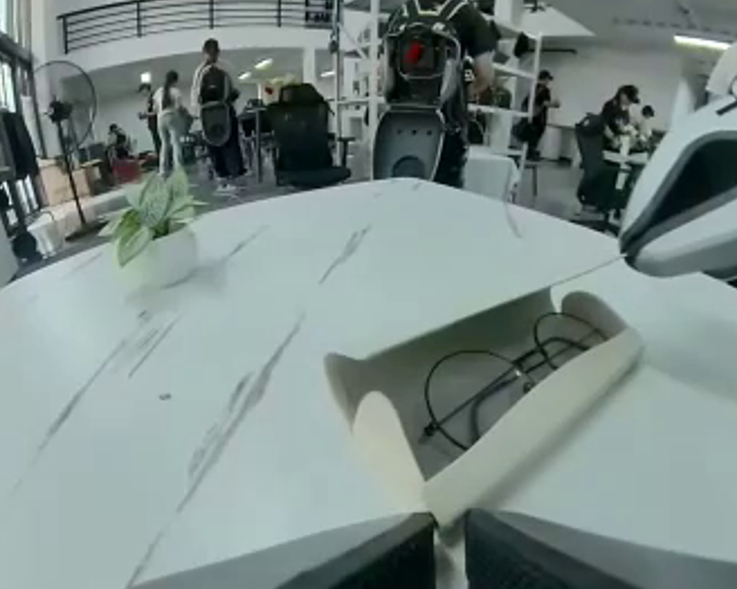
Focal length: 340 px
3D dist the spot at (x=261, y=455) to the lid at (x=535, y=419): 11.9 centimeters.
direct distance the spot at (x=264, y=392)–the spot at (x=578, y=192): 325.8 centimeters.
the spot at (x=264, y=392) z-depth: 17.0 centimeters.
